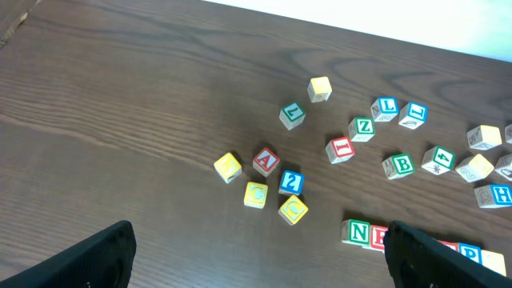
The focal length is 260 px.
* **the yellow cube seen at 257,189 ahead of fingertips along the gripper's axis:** 23.4 centimetres
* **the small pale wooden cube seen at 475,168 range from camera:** 39.4 centimetres
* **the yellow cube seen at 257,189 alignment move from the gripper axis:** Left 0.1 centimetres / down 14.8 centimetres
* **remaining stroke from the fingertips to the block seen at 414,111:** 33.8 centimetres
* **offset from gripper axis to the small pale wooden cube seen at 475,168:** Right 33.5 centimetres / down 13.5 centimetres
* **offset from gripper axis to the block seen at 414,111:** Right 26.0 centimetres / down 6.7 centimetres
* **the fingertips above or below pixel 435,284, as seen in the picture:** Above
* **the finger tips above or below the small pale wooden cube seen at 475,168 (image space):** Below
